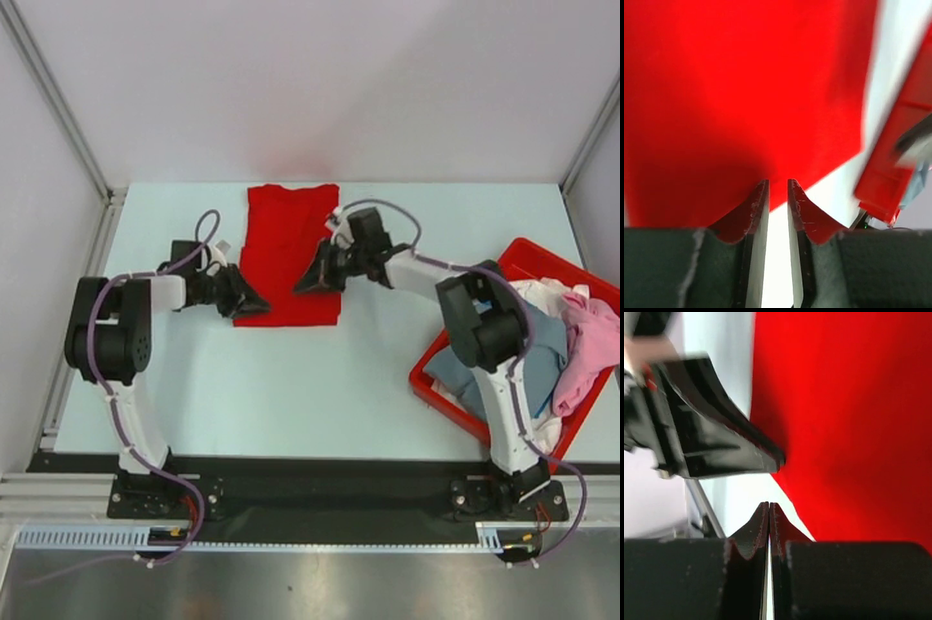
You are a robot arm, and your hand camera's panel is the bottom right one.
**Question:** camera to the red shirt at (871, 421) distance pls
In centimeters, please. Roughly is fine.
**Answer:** 16 centimeters

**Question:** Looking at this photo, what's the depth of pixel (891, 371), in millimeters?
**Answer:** 136 millimeters

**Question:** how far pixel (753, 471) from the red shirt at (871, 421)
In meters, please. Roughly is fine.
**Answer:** 0.12 meters

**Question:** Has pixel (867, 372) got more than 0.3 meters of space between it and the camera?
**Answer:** no

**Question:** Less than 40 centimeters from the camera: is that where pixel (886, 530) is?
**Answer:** yes

